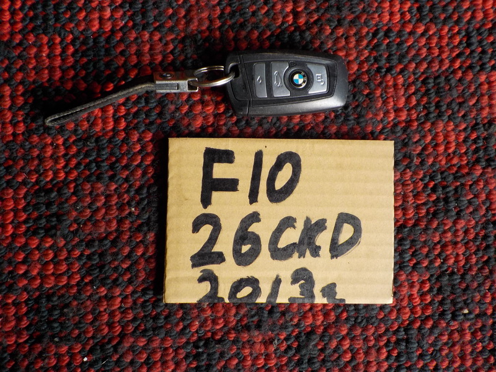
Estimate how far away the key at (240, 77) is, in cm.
26.7
